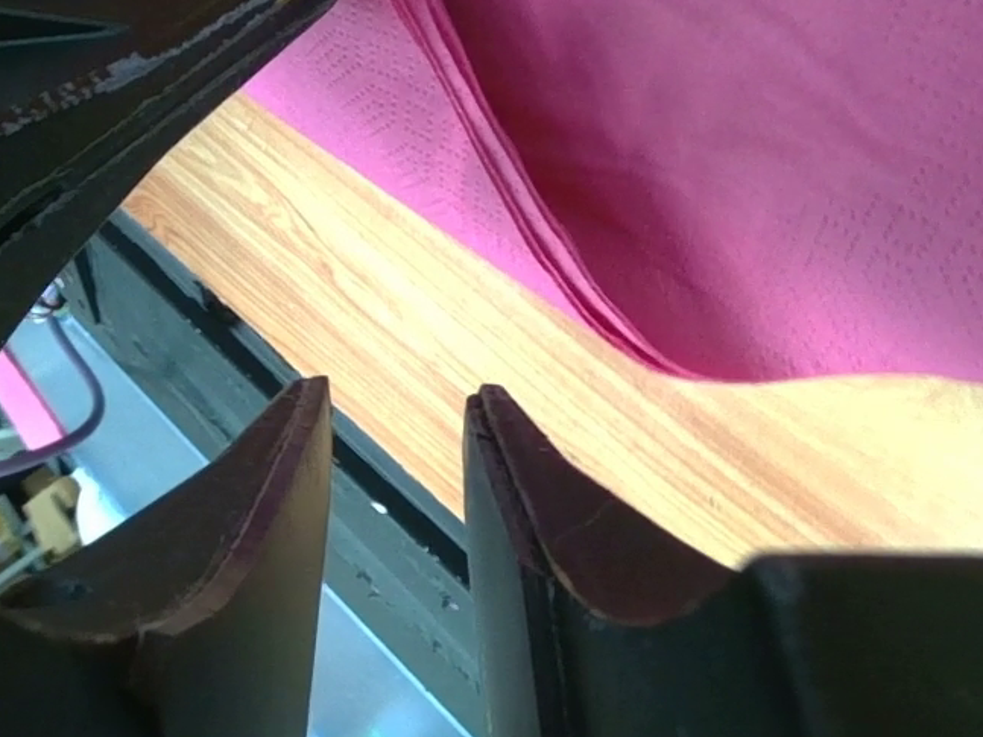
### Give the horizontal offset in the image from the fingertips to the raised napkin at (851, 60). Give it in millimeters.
61 right

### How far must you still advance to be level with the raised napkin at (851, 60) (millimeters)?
23

